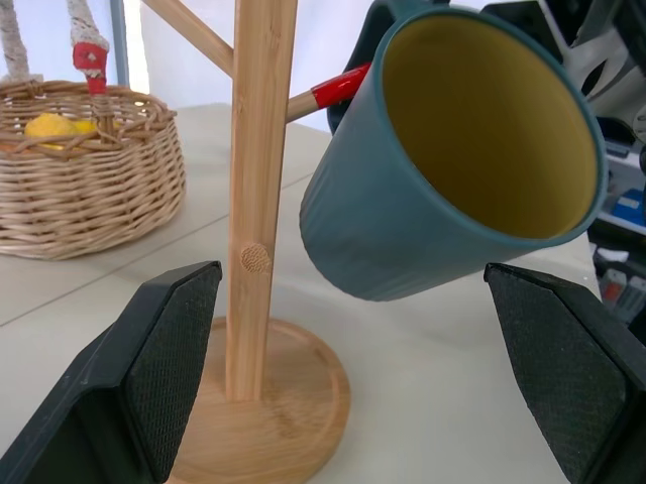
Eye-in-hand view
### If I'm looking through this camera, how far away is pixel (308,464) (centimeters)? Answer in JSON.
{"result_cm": 19.8}

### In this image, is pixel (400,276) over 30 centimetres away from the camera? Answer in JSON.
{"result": false}

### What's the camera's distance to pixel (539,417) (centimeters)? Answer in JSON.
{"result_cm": 7.8}

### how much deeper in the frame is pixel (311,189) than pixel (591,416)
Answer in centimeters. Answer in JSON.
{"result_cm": 10.4}

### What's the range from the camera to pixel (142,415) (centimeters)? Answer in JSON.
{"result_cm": 6.1}

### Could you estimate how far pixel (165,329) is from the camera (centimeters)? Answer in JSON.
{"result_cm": 6.8}

